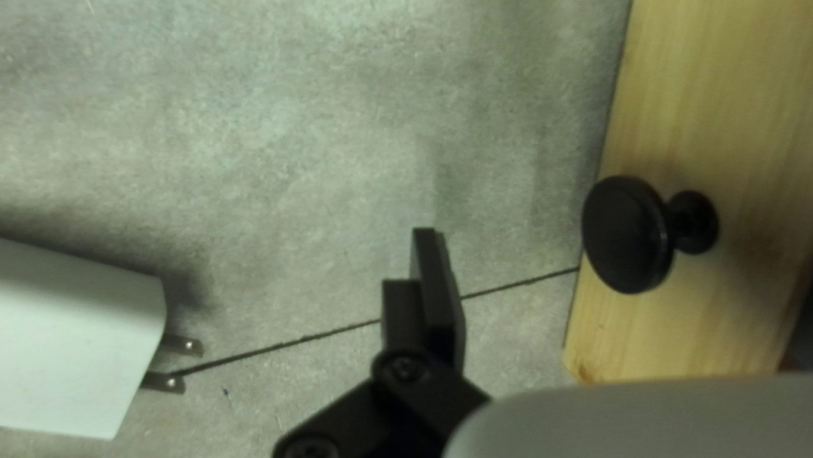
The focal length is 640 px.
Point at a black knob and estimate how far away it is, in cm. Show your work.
Pixel: (626, 235)
Edges: (582, 223), (701, 252)
Size in pixels = √((701 - 582)² + (252 - 223)²) = 122 px
Real size ≈ 3.2 cm
Depth = focal length × real size / size in pixels = 640 × 3.2 / 122 = 16.8 cm
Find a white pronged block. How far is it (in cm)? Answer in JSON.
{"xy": [24, 330], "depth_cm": 13.8}
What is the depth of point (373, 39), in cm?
16.2
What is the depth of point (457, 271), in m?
0.208
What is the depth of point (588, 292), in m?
0.218
